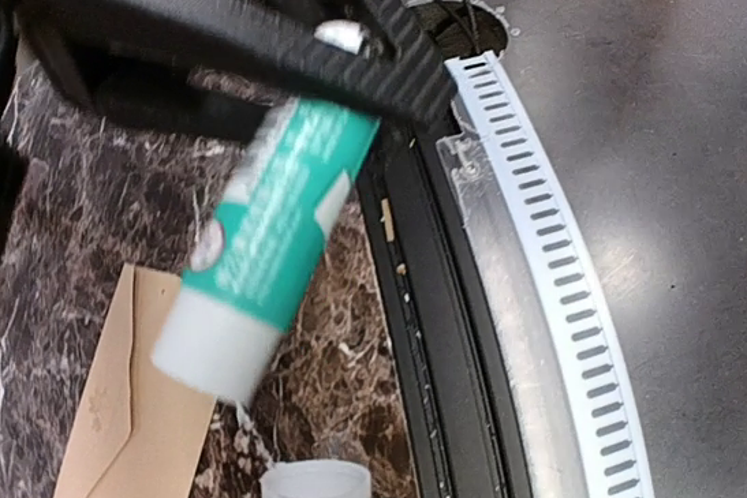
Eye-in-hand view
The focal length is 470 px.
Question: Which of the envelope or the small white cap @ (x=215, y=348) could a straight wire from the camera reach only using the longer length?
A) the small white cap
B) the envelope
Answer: B

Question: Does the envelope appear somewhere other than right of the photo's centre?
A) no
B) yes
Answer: B

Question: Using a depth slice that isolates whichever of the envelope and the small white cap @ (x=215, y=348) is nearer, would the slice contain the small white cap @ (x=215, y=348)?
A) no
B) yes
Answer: B

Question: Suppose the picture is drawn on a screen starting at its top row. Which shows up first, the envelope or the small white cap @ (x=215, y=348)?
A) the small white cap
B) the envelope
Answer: A

